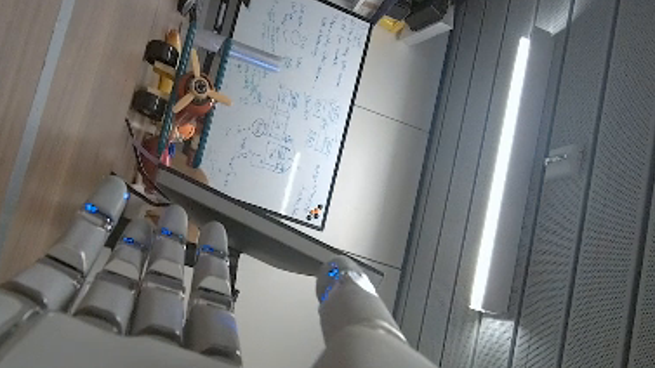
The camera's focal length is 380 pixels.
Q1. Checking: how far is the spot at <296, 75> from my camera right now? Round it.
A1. 2.4 m.

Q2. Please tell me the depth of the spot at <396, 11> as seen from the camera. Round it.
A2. 2.8 m.

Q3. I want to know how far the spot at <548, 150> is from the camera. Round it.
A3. 2.0 m.

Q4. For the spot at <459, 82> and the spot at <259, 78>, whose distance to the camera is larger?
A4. The spot at <459, 82>.

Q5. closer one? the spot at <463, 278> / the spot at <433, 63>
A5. The spot at <463, 278>.

